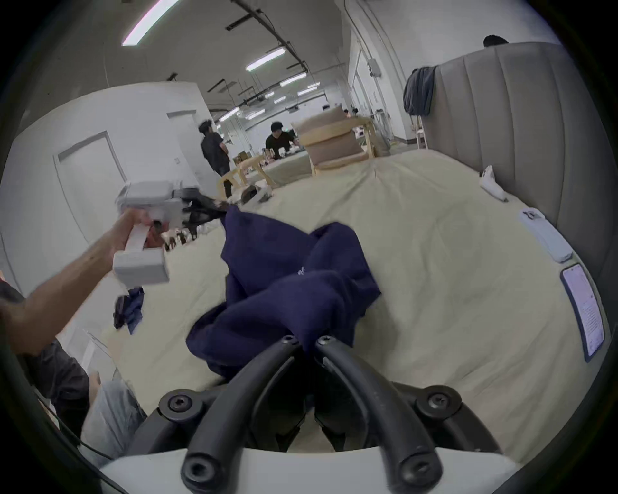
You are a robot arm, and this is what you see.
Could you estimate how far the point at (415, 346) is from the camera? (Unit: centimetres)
Roughly 16.9cm
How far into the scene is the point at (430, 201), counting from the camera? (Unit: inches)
Roughly 14.6in
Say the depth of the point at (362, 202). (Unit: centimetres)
Roughly 48.7cm
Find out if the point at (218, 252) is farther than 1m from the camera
Nope
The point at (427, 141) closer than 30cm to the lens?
Nope
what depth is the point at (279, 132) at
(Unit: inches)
Roughly 110.1in
